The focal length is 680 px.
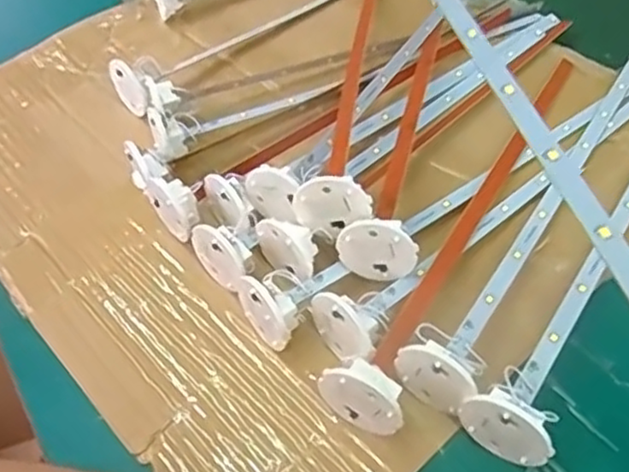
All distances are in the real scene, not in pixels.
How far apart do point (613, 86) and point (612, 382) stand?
21.4cm

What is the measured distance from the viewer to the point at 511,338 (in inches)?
12.35

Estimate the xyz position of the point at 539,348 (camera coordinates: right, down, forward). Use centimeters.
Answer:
(10.0, 5.0, 29.6)

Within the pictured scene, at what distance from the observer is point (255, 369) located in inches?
12.75

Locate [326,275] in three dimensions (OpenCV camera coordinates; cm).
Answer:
(0.6, 2.0, 33.7)

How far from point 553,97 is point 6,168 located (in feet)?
1.14

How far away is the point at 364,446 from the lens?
29.4cm

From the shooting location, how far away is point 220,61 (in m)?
0.49

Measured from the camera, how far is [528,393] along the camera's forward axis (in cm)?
28.2

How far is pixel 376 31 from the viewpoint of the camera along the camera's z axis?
485 mm

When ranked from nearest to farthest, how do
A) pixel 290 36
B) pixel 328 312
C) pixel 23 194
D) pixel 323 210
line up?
pixel 328 312 → pixel 323 210 → pixel 23 194 → pixel 290 36

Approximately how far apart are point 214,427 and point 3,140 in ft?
0.86

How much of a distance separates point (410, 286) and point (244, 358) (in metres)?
0.09

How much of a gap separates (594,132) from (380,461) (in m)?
0.24

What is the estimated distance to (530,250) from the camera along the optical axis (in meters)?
0.34

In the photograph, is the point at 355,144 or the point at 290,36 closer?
the point at 355,144

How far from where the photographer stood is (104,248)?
395 millimetres

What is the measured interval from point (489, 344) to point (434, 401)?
40mm

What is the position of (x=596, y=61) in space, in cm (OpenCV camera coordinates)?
(19.4, -12.1, 46.0)

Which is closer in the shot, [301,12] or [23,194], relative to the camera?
[23,194]

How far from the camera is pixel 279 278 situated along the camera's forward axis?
33.3 centimetres

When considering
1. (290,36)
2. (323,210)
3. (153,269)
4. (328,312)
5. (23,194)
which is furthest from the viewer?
(290,36)

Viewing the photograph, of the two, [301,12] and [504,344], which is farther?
[301,12]
